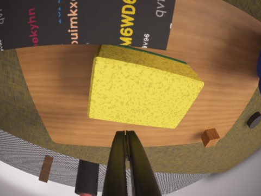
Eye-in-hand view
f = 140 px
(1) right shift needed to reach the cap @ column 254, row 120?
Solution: Yes
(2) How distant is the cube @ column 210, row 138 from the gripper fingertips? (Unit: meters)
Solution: 0.158
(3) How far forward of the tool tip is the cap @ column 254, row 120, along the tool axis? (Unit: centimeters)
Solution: 2.0
